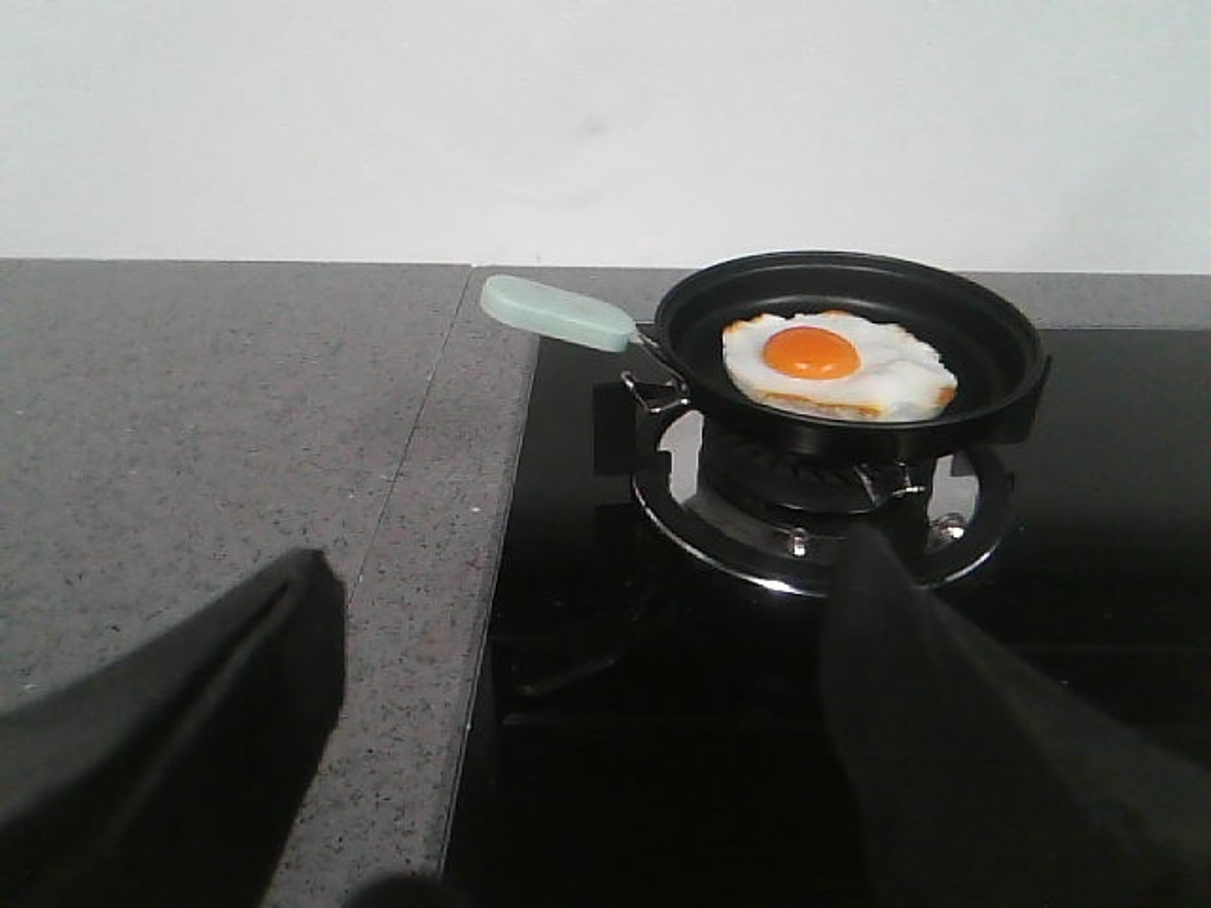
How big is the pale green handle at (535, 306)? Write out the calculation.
Real size ≈ 6.4 cm
Endpoints: (481, 292), (634, 334)
Apparent size = √((634 - 481)² + (334 - 292)²) = 159 px
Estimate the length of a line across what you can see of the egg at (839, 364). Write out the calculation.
Real size ≈ 9.9 cm
Endpoints: (723, 355), (951, 374)
Apparent size = √((951 - 723)² + (374 - 355)²) = 229 px
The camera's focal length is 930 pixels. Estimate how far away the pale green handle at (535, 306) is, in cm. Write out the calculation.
Depth = focal length × real size / apparent size = 930 × 6.4 / 159 = 37.4 cm
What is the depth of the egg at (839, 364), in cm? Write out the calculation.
Depth = focal length × real size / apparent size = 930 × 9.9 / 229 = 40.2 cm
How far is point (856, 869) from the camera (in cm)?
28.7
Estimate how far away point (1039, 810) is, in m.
0.075
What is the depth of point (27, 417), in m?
0.519
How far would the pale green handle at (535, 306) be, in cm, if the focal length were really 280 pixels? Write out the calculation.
Depth = focal length × real size / apparent size = 280 × 6.4 / 159 = 11.3 cm
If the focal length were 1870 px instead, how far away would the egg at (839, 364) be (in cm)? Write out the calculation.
Depth = focal length × real size / apparent size = 1870 × 9.9 / 229 = 80.8 cm
